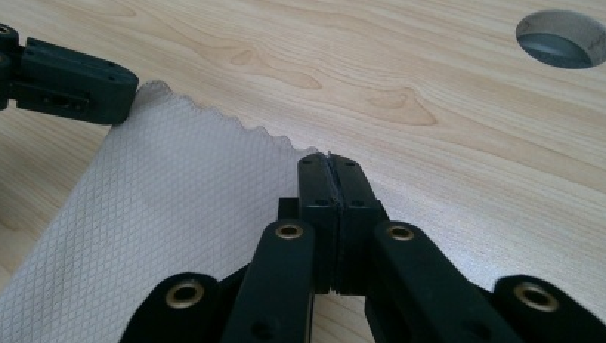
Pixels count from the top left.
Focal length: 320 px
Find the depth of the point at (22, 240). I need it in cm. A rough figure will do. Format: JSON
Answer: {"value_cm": 16}
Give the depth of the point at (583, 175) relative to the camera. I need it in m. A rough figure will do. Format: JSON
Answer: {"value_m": 0.15}
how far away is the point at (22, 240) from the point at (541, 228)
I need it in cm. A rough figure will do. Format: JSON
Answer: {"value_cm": 25}
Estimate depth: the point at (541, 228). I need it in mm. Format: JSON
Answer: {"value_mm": 142}
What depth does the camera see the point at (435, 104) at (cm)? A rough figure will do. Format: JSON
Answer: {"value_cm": 18}
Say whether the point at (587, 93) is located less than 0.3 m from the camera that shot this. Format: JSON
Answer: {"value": true}
